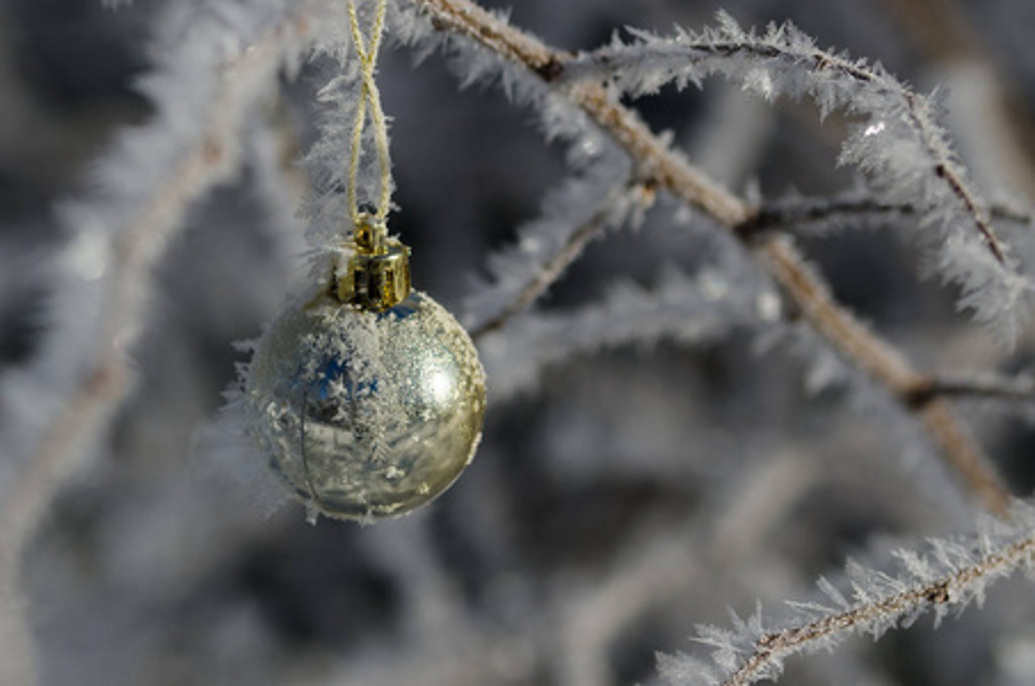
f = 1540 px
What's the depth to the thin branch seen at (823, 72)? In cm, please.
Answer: The range from the camera to the thin branch seen at (823, 72) is 19.9 cm.
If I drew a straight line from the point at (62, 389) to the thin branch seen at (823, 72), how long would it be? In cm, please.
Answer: A string stretched from the point at (62, 389) to the thin branch seen at (823, 72) would measure 14.5 cm.
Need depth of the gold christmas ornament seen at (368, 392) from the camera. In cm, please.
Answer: Looking through the camera, the gold christmas ornament seen at (368, 392) is about 20.7 cm away.
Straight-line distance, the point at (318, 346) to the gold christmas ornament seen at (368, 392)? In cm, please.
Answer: Straight-line distance, the point at (318, 346) to the gold christmas ornament seen at (368, 392): 0.9 cm.
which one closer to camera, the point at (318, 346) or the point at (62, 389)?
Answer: Between the point at (318, 346) and the point at (62, 389), the one more in the foreground is the point at (318, 346).
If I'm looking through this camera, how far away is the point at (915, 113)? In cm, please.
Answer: The camera is separated from the point at (915, 113) by 20.0 cm.
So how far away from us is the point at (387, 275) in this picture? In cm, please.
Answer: In this image, the depth of the point at (387, 275) is roughly 21.2 cm.
